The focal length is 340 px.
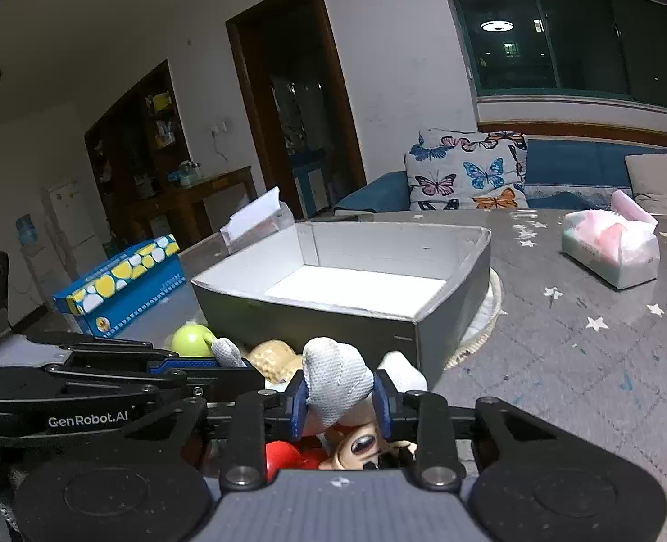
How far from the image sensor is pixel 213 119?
2.56m

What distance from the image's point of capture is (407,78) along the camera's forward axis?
180.2cm

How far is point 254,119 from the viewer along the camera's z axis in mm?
2407

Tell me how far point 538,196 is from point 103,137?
4671mm

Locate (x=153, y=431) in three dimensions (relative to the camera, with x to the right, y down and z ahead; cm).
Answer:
(-4.6, 4.0, 6.9)

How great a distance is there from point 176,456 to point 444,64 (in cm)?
218.2

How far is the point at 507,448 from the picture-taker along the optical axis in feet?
0.19

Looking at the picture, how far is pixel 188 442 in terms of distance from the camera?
0.06 meters

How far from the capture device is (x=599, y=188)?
1.36 meters

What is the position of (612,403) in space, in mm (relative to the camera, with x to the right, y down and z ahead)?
(199, 89, 161)

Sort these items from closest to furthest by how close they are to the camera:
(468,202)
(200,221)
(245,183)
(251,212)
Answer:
(251,212) → (468,202) → (245,183) → (200,221)

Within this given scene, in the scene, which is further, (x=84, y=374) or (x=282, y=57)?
(x=282, y=57)

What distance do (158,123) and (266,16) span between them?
1665 millimetres

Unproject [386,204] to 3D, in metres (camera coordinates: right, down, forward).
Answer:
(0.243, -0.310, 1.512)

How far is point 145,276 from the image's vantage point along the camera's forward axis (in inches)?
20.06

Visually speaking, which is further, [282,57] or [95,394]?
[282,57]

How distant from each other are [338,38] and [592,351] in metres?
2.29

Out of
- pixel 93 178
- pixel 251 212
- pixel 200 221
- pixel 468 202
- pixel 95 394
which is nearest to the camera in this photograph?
pixel 95 394

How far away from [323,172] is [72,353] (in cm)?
374.4

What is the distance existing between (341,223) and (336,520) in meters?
0.41

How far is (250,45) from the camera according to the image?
220.4 cm

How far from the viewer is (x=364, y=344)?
8.94 inches

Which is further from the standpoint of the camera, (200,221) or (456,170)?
(200,221)
